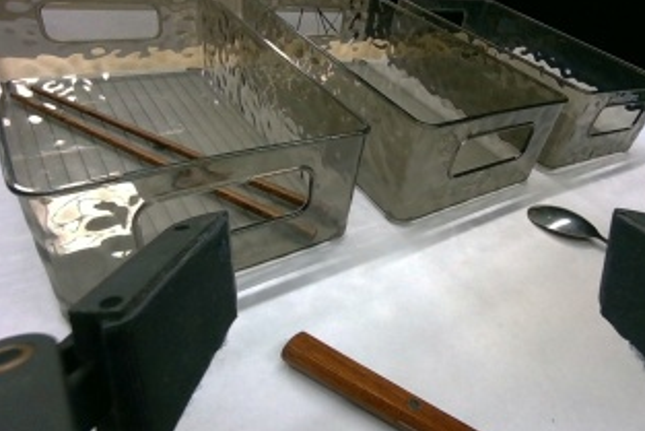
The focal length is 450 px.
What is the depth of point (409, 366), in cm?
21.6
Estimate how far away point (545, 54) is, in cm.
53.8
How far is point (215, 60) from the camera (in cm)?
39.0
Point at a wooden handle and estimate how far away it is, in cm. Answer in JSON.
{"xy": [384, 392], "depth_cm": 18.9}
